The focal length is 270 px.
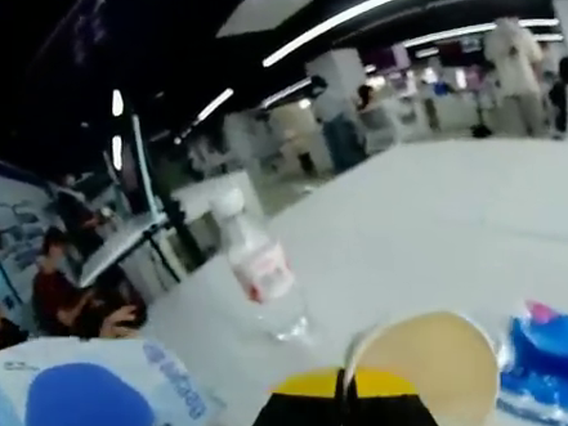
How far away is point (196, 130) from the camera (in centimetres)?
476.2

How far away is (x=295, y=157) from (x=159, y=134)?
252.2 cm

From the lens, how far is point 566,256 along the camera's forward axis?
0.189 m

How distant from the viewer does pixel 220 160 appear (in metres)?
4.985

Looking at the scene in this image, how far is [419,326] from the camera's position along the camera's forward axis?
0.089 m

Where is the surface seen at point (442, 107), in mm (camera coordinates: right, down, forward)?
(2116, -1576, 3182)

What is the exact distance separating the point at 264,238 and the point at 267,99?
5005 millimetres

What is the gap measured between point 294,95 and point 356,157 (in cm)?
201.2

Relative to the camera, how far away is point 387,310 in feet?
0.881

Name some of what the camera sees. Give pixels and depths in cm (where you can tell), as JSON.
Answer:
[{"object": "clear water bottle", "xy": [260, 277]}, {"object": "desk", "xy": [417, 236], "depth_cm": 37.8}, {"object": "white table", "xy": [495, 210], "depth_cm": 34.6}, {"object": "round beige lid", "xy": [425, 364], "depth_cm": 8.3}]

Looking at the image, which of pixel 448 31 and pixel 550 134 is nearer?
pixel 550 134

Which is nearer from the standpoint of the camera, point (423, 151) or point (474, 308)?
point (474, 308)

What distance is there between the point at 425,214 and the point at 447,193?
9.3cm

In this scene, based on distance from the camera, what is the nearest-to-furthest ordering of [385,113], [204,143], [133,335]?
[133,335] < [385,113] < [204,143]

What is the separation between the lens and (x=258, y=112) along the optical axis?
4872 millimetres

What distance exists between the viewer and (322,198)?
723mm

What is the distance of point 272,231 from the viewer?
2.116 feet

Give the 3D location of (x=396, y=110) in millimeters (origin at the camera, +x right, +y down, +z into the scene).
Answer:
(1122, -1128, 2581)
